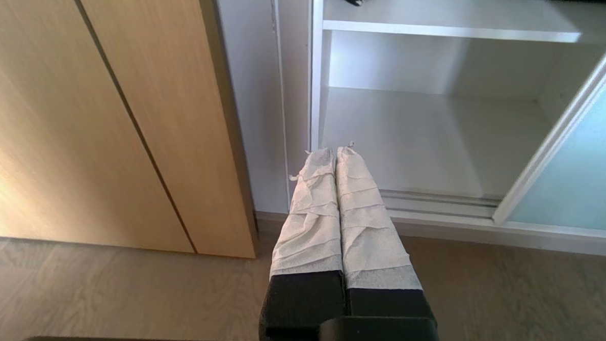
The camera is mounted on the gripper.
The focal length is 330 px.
**Question:** How far from the camera would you say the point at (515,171) is?
[A] 147 centimeters
[B] 97 centimeters
[C] 64 centimeters
**Answer:** B

**Question:** From this vantage point, how far off is the point at (250,125)?
[A] 32 centimeters
[B] 66 centimeters
**Answer:** B

**Question:** Find the depth of the point at (485,61).
[A] 495 centimeters
[B] 115 centimeters
[C] 238 centimeters
**Answer:** B

**Question:** Give the depth of the point at (103,101) relative to the camera.
[A] 50 centimeters
[B] 94 centimeters
**Answer:** A

**Question:** distance camera the point at (109,166)
[A] 130 centimeters
[B] 61 centimeters
**Answer:** B

**Question:** Can you tell how far the point at (427,108) is from the camera?
[A] 83 centimeters
[B] 120 centimeters
[C] 173 centimeters
**Answer:** B

**Question:** How far from the camera would you say the point at (475,339) is?
[A] 154 centimeters
[B] 72 centimeters
[C] 34 centimeters
[D] 328 centimeters
**Answer:** B

**Question:** Say how far the point at (250,125) is from the point at (485,61).
[A] 92 centimeters
[B] 189 centimeters
**Answer:** A

